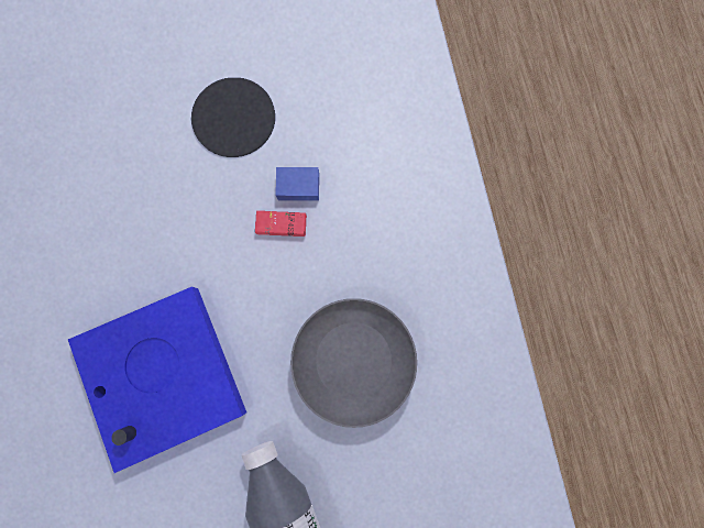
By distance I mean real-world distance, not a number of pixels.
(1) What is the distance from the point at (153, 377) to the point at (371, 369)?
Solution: 21 centimetres.
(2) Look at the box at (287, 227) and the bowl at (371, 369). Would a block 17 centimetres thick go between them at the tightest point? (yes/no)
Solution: No.
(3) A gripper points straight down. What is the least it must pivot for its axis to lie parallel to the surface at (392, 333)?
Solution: 51°.
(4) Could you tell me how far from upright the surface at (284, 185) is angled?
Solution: 90°.
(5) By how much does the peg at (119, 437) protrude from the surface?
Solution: 2 centimetres.
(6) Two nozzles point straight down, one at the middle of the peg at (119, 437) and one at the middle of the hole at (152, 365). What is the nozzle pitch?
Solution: 6 centimetres.
